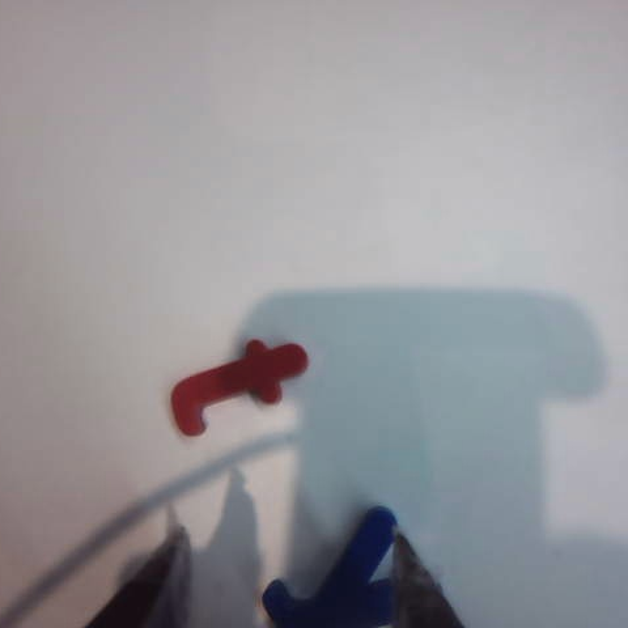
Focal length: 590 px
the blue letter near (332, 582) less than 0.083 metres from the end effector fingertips yes
